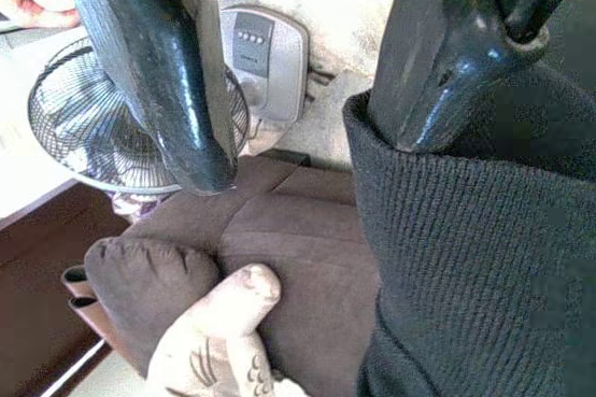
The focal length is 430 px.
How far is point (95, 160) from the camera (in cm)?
74.1
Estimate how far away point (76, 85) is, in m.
0.739
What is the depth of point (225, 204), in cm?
84.4
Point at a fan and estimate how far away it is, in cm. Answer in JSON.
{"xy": [107, 123], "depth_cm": 75.8}
